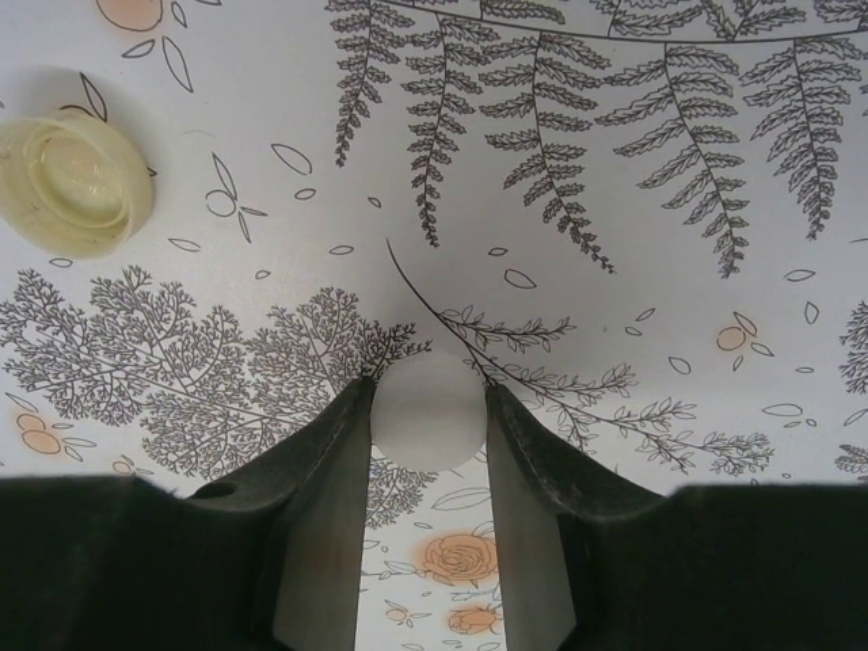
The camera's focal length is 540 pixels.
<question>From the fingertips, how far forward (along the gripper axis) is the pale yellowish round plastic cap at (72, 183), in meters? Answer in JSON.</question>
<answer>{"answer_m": 0.021}</answer>
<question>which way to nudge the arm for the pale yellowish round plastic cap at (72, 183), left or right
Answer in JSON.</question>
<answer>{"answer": "left"}</answer>
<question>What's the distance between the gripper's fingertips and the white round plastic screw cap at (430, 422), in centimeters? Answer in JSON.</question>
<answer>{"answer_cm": 1.3}</answer>
